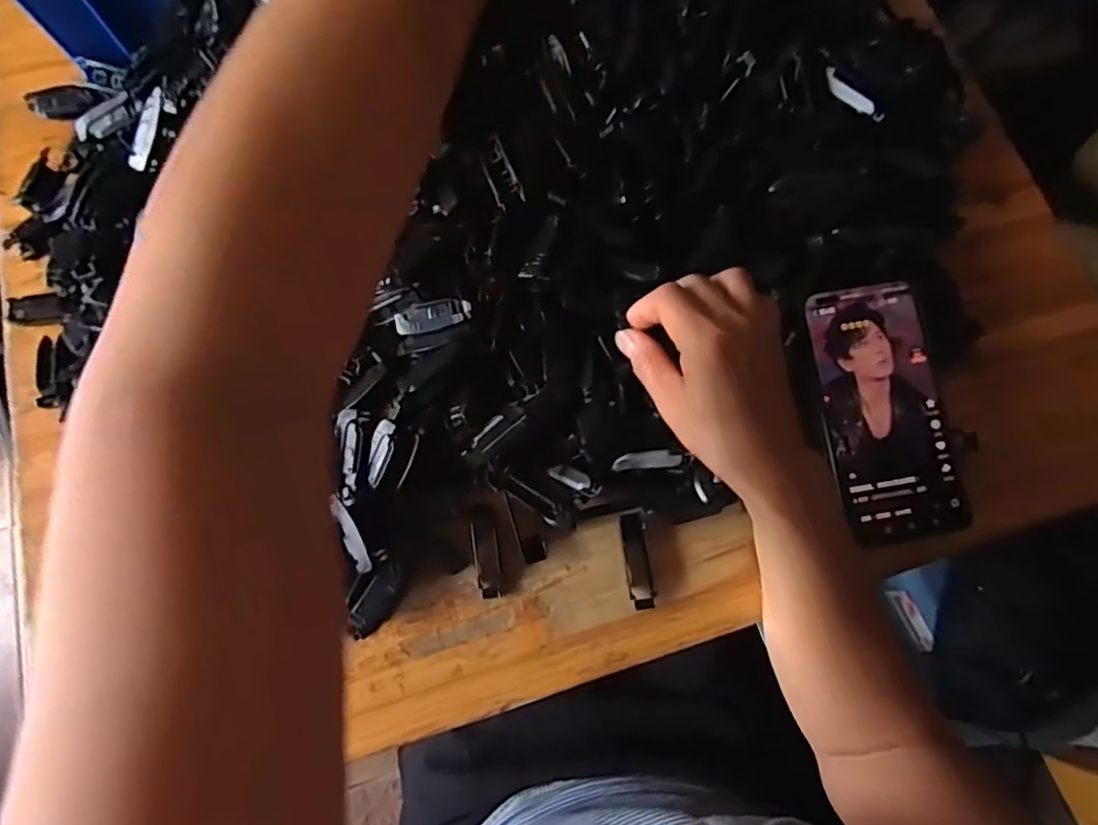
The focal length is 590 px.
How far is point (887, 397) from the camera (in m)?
0.36
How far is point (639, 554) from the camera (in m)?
0.36
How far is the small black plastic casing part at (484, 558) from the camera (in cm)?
35.7
